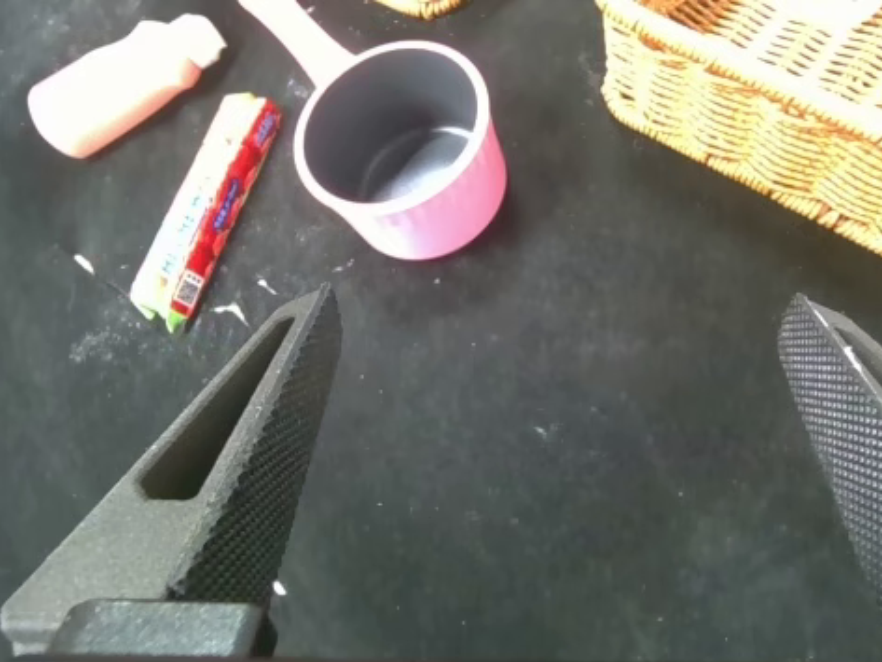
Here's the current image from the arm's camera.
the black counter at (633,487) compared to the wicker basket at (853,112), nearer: wicker basket
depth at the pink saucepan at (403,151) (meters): 0.316
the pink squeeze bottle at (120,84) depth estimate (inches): 13.7
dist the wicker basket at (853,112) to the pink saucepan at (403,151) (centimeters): 20.8
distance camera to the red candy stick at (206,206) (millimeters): 313
